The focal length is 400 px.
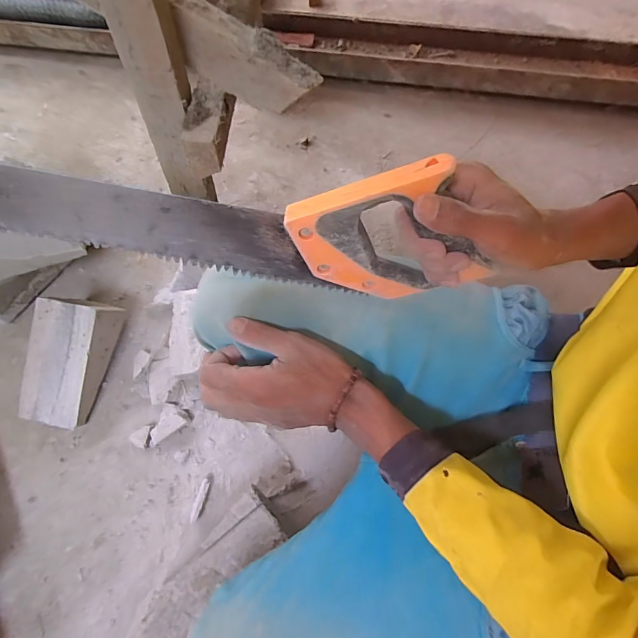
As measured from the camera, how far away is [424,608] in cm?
34.3

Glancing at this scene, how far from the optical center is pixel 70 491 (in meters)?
0.629

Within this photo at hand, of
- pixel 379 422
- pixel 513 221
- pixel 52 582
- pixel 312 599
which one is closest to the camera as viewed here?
pixel 513 221

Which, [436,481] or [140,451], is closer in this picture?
[436,481]

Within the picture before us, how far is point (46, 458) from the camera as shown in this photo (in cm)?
64.8

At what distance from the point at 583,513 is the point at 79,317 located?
68.4cm

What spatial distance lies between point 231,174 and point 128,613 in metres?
0.792

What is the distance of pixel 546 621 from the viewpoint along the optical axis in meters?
0.230

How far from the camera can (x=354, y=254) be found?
310 millimetres

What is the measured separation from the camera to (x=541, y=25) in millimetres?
864

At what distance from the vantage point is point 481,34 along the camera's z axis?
878 mm

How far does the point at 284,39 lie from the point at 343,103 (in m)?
0.214

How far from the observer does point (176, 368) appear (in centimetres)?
65.5

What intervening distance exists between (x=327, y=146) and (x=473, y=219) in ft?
2.273

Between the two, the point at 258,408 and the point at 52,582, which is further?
the point at 52,582

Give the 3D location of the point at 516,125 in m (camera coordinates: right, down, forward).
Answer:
(0.439, -0.430, 0.886)

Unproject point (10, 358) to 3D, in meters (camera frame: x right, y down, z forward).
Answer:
(-0.555, 0.071, 0.716)

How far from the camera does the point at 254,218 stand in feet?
0.979

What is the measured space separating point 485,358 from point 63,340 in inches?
24.32

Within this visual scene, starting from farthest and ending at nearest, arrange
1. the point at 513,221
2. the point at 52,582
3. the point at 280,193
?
the point at 280,193 > the point at 52,582 > the point at 513,221

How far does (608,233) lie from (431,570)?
314 millimetres

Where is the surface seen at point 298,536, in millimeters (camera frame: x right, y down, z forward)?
(-21, 219, 401)
